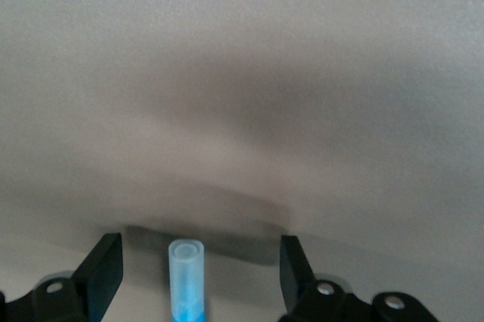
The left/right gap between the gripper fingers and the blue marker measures 0.7 cm left.
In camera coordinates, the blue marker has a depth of 15.1 cm.
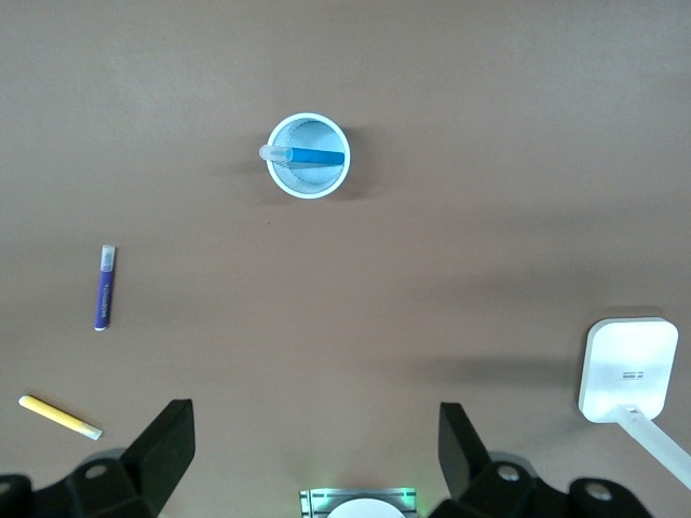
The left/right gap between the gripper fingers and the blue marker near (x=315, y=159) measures 2.4 cm left.
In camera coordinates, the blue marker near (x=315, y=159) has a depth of 48.8 cm.
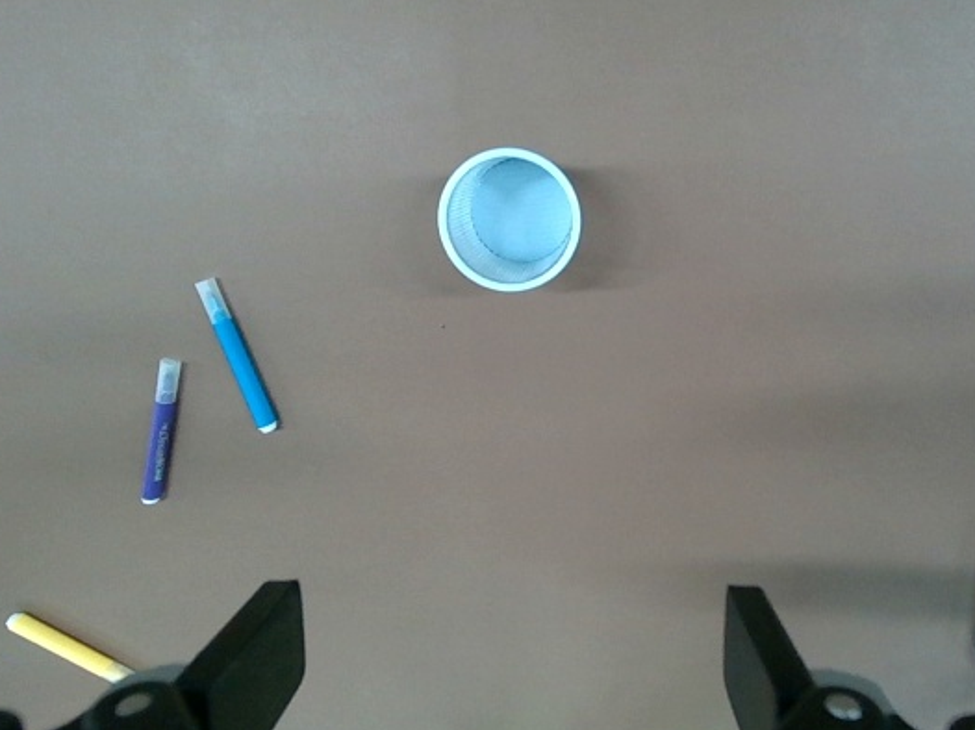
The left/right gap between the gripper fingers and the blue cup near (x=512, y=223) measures 2.9 cm left.
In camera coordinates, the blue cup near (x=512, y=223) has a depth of 54.3 cm.
